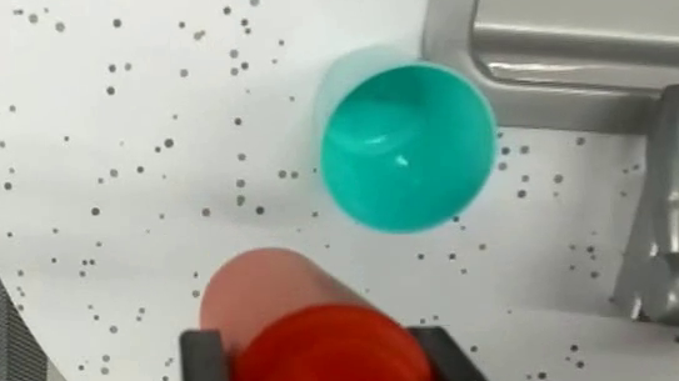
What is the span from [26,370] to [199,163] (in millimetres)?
188

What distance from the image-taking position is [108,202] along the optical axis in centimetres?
32.9

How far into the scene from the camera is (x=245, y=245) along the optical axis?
337 mm

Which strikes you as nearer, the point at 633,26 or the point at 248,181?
the point at 248,181

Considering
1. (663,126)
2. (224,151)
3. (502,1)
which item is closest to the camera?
(663,126)

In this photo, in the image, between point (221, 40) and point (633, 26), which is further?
point (633, 26)

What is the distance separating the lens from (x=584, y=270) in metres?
0.347

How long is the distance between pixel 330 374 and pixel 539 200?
20.1 cm

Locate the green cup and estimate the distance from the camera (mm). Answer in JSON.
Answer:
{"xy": [407, 149], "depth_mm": 265}

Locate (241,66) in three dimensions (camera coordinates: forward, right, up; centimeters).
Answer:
(31.9, -3.4, 4.2)

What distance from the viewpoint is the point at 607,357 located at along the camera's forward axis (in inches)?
14.07

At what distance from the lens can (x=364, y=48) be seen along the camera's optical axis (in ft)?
1.046

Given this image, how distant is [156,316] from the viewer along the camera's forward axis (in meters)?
0.343

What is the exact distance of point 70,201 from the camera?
32.8 cm

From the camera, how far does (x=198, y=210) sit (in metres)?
0.332

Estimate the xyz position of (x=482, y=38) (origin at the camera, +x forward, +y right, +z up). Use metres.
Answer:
(0.381, 0.053, 0.058)

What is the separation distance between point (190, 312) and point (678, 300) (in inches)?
6.41
